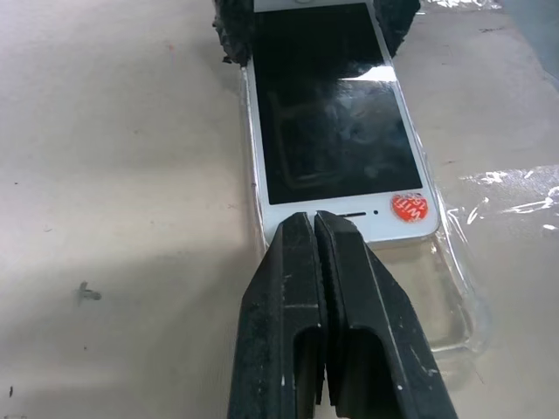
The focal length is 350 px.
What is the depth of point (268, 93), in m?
0.12
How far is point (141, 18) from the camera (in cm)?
15.9
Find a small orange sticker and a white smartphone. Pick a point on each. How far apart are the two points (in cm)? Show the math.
Small orange sticker: at (410, 207), depth ≈ 10.3 cm
White smartphone: at (336, 147), depth ≈ 11.3 cm
Offset across the image ≈ 2.8 cm
Depth offset = 11.3 − 10.3 = 1.0 cm
Total distance = √(offset across the image² + depth offset²) = √(2.8² + 1.0²) = 3.0 cm
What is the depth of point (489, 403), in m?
0.08
